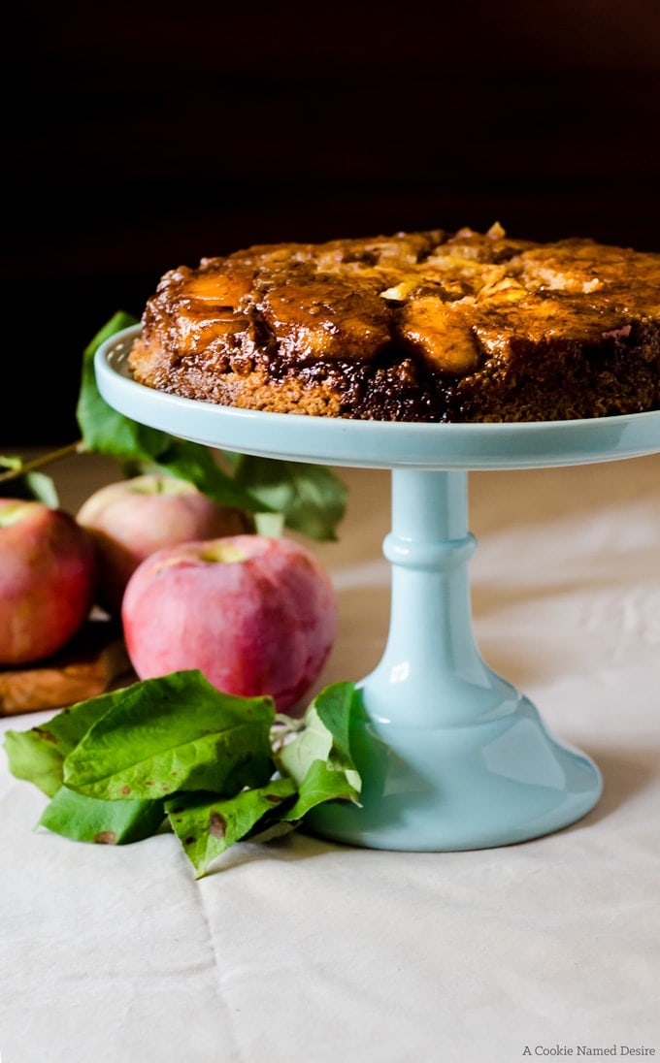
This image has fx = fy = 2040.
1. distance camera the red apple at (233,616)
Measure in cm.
~74.5 centimetres
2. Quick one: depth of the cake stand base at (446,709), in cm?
~69.5 centimetres
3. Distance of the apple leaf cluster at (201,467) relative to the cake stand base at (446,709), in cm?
~18.6 centimetres
